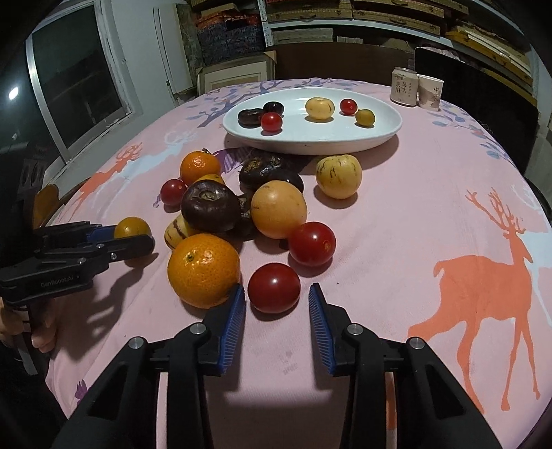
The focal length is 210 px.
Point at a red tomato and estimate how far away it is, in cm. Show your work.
Position in the image: (275, 286)
Edges: (247, 288), (300, 288)
Size in the image = 300 - 247 = 53 px
True size ≈ 3.0 cm
Distance from the camera = focal length * true size / size in the image = 210 * 3.0 / 53 = 11.9 cm
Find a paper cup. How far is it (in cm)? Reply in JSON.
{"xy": [430, 88], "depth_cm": 29.4}
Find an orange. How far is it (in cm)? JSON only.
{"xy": [204, 264], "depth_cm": 10.9}
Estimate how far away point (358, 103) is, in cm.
29.9
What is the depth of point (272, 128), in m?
0.254
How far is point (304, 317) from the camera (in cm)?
12.1
